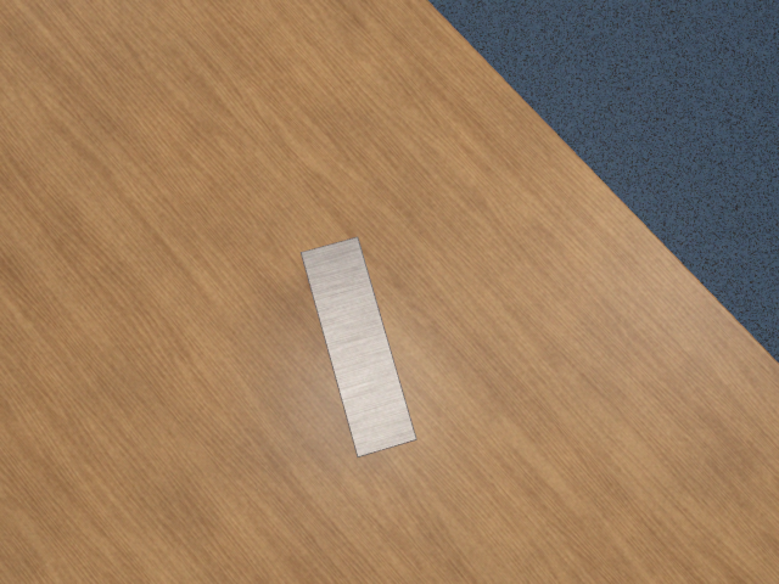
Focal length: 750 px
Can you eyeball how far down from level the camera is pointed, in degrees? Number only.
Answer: 80
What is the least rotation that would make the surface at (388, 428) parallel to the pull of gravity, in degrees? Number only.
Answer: 90
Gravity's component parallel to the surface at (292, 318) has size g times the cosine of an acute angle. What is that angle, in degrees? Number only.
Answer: 90
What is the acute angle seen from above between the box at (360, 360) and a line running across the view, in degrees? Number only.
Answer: 74
